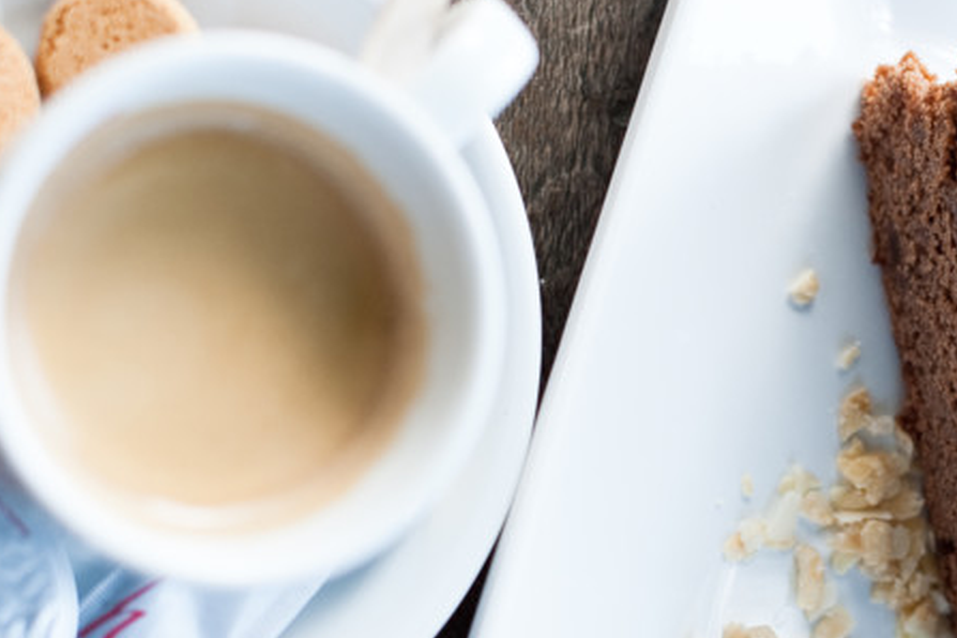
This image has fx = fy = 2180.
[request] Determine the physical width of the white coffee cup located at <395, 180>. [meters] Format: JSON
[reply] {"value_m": 0.071}
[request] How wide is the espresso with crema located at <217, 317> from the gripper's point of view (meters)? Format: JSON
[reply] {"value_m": 0.057}
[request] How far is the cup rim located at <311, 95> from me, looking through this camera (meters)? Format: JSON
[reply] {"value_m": 0.281}
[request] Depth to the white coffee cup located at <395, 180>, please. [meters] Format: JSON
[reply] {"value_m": 0.288}
